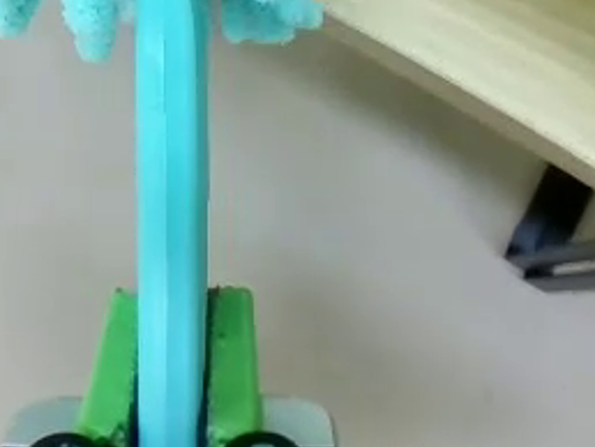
closer to camera (the spot at pixel <480, 190> vs the spot at pixel <162, 31>): The spot at pixel <162, 31>
3D dist the spot at pixel <245, 210> to the spot at pixel <162, 31>: 22.4 cm
distance camera to the spot at pixel <104, 286>: 33.8 cm
less depth (the spot at pixel <155, 360> vs the spot at pixel <245, 210>): The spot at pixel <155, 360>
the spot at pixel <314, 210> distance to camera: 33.8 cm
depth to the spot at pixel <420, 432>: 33.2 cm
the spot at pixel <480, 190> distance from the spot at pixel <155, 360>: 24.0 cm
